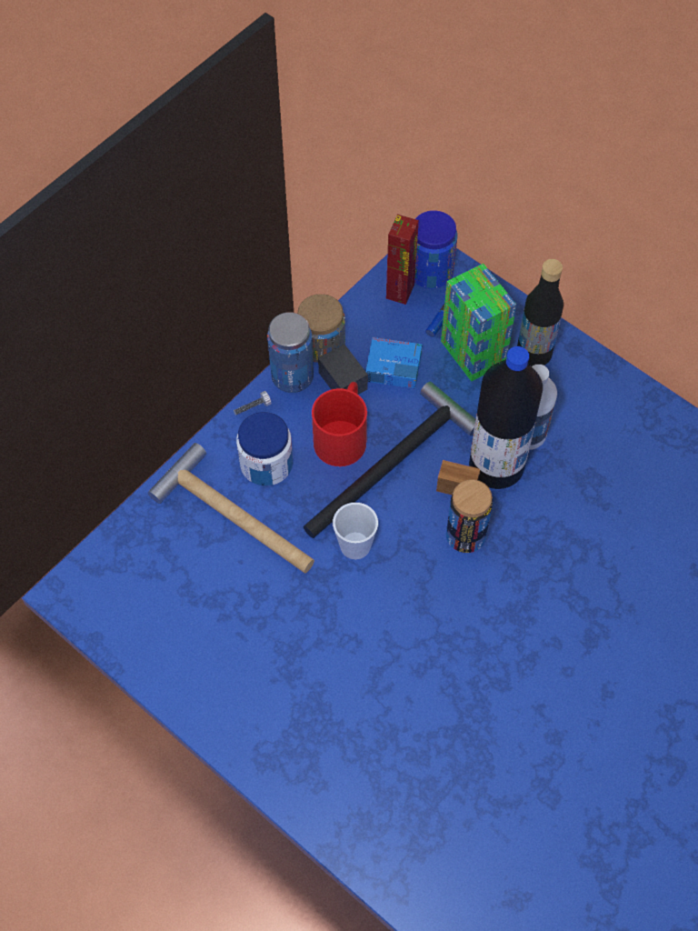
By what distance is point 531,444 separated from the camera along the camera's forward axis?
6.866 ft

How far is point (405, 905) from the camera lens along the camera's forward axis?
1771mm

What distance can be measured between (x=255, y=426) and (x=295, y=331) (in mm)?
164

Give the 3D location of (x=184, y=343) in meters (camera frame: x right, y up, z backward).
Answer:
(-0.330, 0.245, -2.645)

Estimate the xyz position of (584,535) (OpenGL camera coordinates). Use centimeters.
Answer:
(36.3, -10.8, -203.5)

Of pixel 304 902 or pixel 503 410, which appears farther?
pixel 304 902

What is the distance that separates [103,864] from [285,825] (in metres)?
0.80

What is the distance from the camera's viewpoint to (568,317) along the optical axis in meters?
3.08

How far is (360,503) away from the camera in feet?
6.48

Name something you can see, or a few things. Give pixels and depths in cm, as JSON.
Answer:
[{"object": "block", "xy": [342, 370], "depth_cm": 212.8}, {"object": "box", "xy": [402, 258], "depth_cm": 214.1}]

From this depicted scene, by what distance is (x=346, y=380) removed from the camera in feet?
6.95

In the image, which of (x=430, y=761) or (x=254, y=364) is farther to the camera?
(x=254, y=364)

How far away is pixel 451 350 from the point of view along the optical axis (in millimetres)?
2186

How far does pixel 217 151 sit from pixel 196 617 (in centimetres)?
85.7

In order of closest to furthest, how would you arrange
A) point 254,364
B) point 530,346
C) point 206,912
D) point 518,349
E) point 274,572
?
point 518,349 < point 274,572 < point 530,346 < point 206,912 < point 254,364

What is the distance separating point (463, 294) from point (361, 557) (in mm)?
437

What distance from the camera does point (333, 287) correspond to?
10.248 ft

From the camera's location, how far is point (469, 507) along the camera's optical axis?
1908mm
